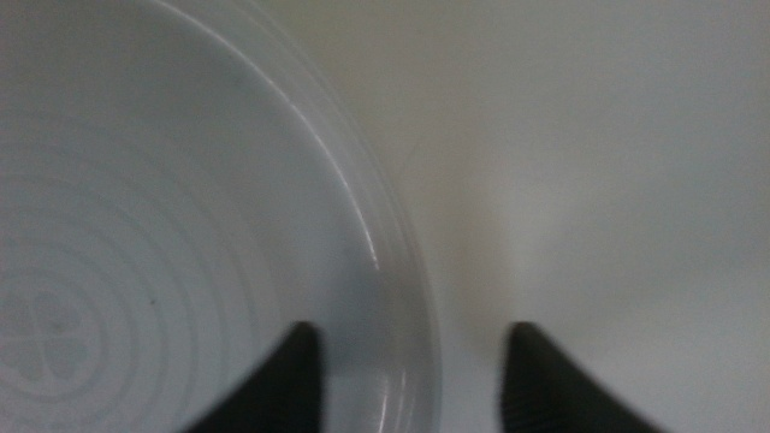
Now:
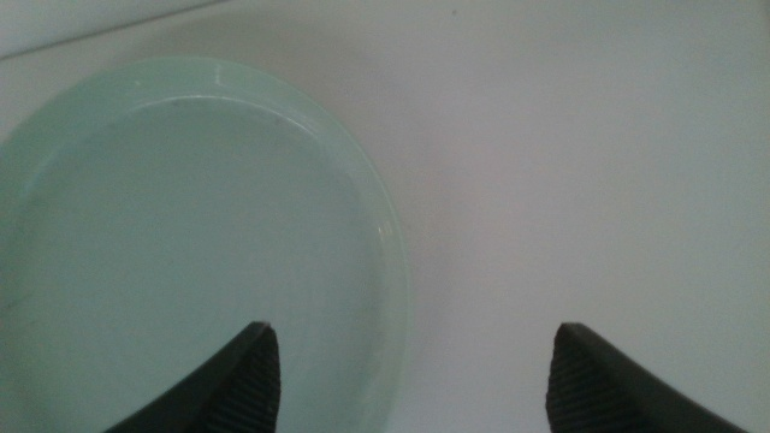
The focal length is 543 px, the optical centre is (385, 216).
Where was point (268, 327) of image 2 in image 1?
on the gripper
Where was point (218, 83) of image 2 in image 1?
out of view
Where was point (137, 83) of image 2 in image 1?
out of view
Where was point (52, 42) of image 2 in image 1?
out of view
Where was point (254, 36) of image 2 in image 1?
out of view
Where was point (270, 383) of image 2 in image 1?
on the gripper
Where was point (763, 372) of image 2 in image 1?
out of view
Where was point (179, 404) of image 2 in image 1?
on the gripper
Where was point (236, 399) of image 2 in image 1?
on the gripper
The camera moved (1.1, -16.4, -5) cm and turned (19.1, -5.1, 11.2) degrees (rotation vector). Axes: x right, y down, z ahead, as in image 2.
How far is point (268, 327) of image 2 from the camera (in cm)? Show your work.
Match in image 1: it moves with the camera, so can't triangulate
Depth by eye ≈ 11.1 cm
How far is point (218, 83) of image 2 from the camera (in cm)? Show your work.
Match in image 1: out of view, so can't triangulate
Depth by eye ≈ 22.5 cm
